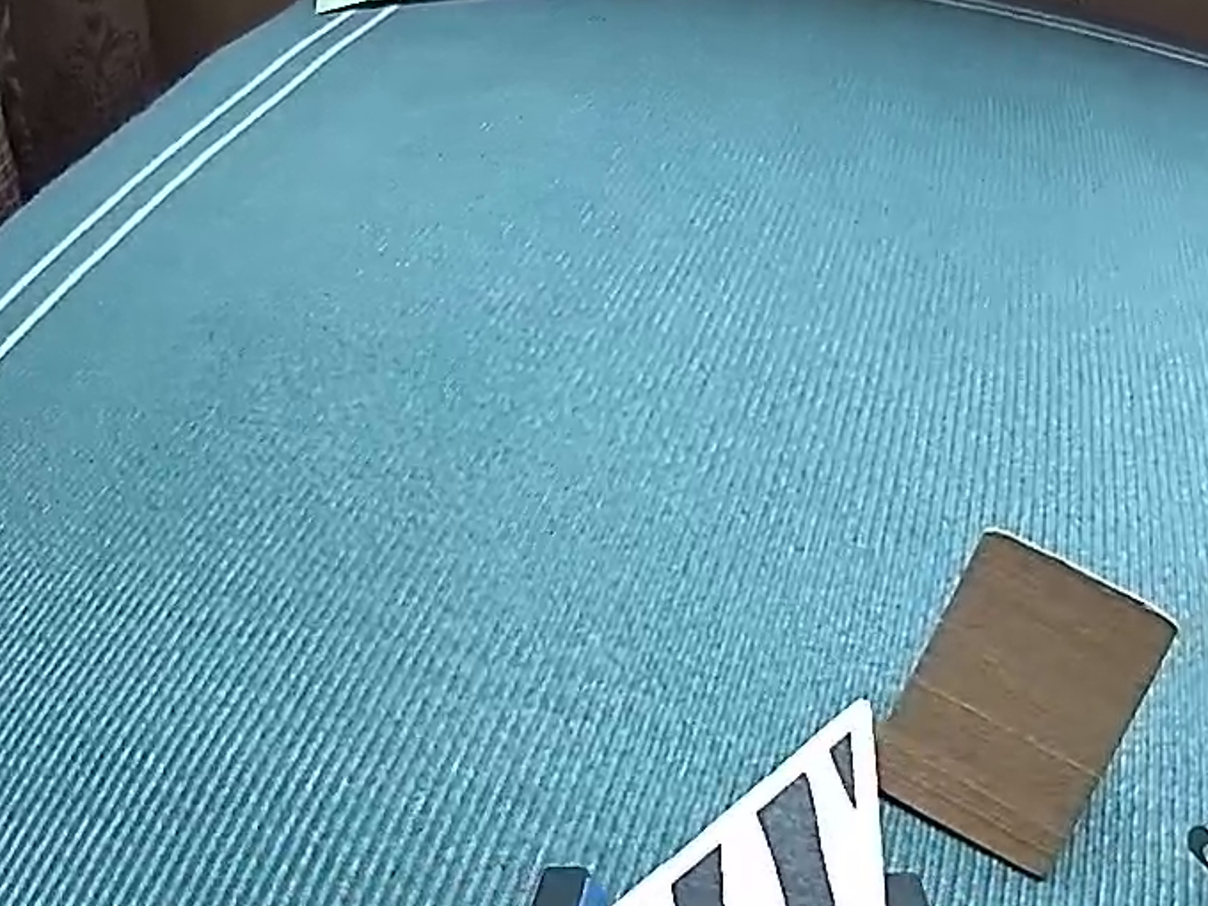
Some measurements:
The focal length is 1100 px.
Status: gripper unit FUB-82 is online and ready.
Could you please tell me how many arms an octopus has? An octopus has eight arms.
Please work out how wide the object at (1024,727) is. It's about 29 millimeters across.
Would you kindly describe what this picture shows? The picture shows a ribbed teal surface with white lines near its edges, a flat brown rectangular piece at the lower right, and a white pointed piece with dark stripes near the gripper at the bottom.
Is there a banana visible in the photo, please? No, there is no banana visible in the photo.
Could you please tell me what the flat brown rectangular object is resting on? The flat brown rectangular object is resting on a ribbed teal surface.
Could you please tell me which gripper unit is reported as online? Unit FUB-82
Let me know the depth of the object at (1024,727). The object at (1024,727) sits about 141 millimeters away.
